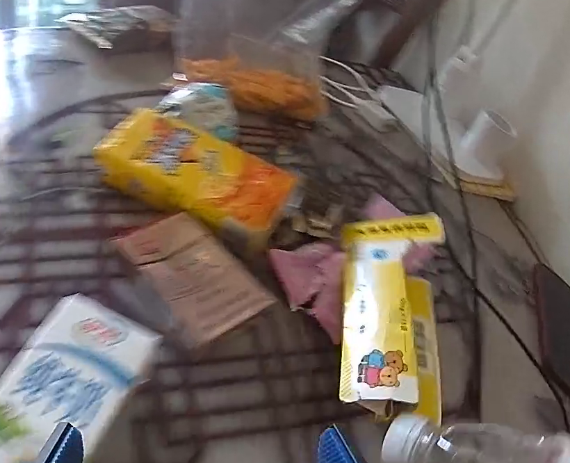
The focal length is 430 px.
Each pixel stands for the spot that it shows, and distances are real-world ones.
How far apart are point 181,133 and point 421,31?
0.604m

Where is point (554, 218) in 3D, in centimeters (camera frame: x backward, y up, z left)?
(-52.9, 4.1, -38.9)

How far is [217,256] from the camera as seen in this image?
260mm

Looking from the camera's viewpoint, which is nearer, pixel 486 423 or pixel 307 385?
pixel 307 385

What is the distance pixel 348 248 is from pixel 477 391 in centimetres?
15.4

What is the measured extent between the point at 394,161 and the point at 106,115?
32.0 cm

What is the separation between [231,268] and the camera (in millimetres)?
258

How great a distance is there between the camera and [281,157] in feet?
1.345

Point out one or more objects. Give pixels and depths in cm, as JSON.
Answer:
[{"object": "yellow-orange box", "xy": [194, 177], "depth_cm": 28.4}, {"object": "brown packet", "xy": [194, 279], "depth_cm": 24.0}, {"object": "dark phone", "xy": [562, 337], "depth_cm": 39.2}]

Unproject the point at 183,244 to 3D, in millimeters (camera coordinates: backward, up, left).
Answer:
(-258, -7, 62)

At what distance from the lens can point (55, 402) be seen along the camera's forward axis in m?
0.150

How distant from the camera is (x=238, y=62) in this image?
0.438m

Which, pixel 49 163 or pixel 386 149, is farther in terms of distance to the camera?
pixel 386 149

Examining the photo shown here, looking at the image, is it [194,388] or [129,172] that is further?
[129,172]

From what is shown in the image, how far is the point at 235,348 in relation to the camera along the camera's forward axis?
0.247 metres

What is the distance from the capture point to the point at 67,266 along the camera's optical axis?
0.244 metres

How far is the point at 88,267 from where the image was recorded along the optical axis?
0.817 ft

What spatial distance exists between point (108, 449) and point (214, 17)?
40.4 centimetres
